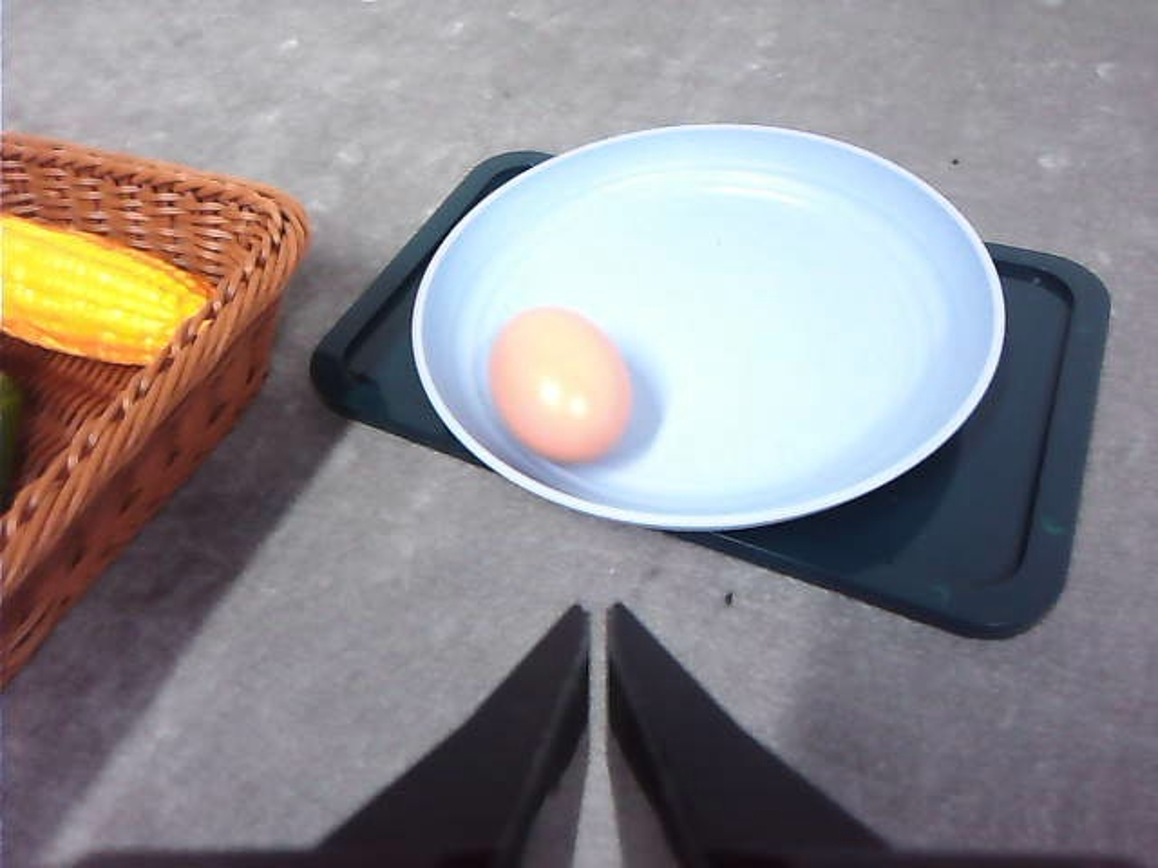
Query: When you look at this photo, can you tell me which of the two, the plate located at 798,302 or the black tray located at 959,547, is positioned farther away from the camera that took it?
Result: The plate
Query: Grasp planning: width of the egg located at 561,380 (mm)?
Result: About 51mm
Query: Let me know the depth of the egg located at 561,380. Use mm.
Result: About 249mm
